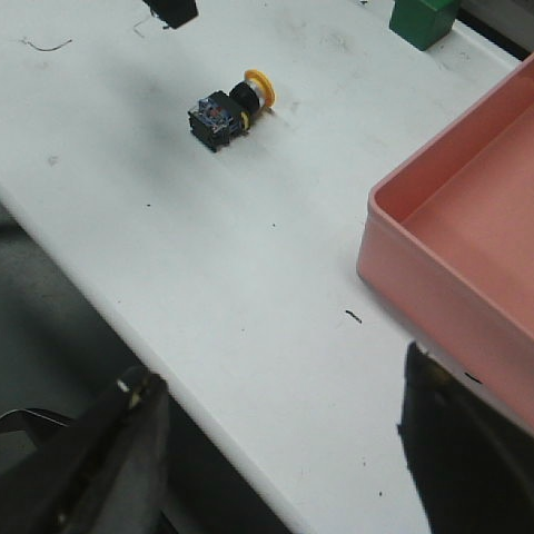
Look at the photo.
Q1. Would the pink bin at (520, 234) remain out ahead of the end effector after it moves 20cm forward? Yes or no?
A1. Yes.

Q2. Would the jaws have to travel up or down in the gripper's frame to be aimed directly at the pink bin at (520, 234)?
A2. The gripper should go down.

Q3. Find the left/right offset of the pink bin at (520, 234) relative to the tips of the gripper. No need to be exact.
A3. That's 8in right.

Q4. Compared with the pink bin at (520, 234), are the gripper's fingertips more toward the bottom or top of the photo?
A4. The gripper's fingertips are closer to the bottom edge than the pink bin at (520, 234).

